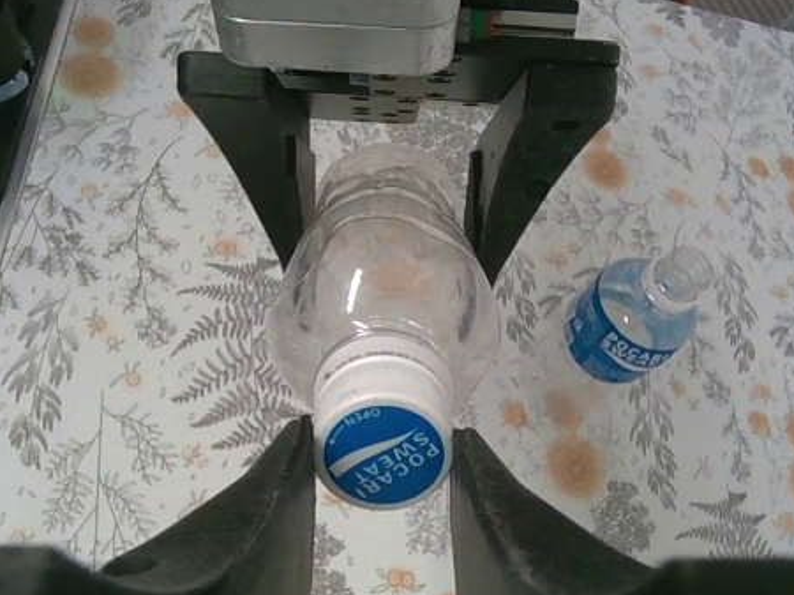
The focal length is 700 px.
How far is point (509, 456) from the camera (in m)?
0.460
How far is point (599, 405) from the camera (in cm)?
49.2
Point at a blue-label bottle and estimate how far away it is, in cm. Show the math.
Pixel: (625, 327)
Opposite edges: (582, 368), (699, 251)
Span in the image = √((699 − 582)² + (368 − 251)²) = 165 px
Real span ≈ 9.2 cm
Distance from the camera = focal length × real span ÷ span in the image = 700 × 9.2 ÷ 165 = 39.0 cm
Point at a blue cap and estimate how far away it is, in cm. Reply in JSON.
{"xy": [378, 449], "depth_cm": 13.8}
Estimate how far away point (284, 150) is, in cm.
19.7
